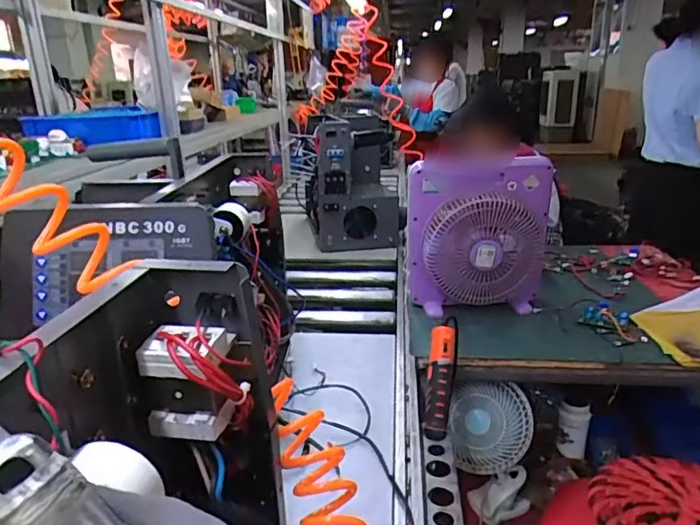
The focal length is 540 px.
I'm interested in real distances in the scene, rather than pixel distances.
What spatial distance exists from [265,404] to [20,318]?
36.8 cm

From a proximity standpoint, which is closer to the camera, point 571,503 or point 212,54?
point 571,503

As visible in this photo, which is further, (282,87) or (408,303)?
(282,87)

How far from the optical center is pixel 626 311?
1.19 meters

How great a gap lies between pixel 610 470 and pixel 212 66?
223.7 cm

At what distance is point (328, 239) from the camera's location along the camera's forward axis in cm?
166.9

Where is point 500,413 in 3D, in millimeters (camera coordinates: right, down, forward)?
(314, 315, 1128)

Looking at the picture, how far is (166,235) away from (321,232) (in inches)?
40.50

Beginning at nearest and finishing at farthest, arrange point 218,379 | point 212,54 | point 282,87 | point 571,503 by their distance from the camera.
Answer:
point 218,379
point 571,503
point 212,54
point 282,87

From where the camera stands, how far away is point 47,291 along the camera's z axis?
2.060 ft

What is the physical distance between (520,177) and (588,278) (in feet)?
1.44

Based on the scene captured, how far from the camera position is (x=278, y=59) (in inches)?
96.91

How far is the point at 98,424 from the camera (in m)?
0.39

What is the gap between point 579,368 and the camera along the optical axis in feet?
3.46

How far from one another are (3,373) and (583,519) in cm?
92.5

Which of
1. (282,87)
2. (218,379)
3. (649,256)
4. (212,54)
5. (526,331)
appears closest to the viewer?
(218,379)

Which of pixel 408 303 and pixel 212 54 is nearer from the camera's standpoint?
pixel 408 303

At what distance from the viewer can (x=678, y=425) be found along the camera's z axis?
141.2 centimetres

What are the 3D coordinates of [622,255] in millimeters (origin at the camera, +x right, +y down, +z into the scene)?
(774, -21, 1533)

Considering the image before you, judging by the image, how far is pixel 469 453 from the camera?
3.699 feet

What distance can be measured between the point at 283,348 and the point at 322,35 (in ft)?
6.88

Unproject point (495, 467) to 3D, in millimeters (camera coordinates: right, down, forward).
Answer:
(306, 431, 1133)

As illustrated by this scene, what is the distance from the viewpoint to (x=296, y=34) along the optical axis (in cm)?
233.2
